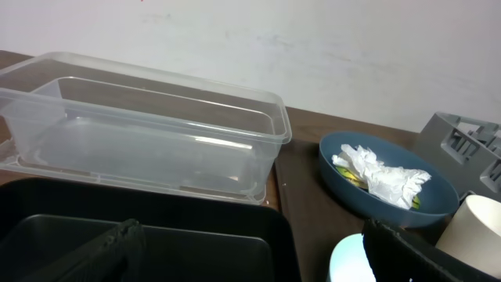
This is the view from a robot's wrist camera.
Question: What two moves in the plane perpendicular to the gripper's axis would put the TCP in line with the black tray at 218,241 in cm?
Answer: 3.6 centimeters left and 14.1 centimeters down in the gripper's own frame.

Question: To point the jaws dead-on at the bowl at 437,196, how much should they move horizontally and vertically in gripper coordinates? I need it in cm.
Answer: To center the bowl at 437,196 on the tool axis, the gripper moves 27.6 centimeters right and 16.7 centimeters down.

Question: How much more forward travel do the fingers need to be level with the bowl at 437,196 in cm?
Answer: 23.2 centimeters in the pointing direction.

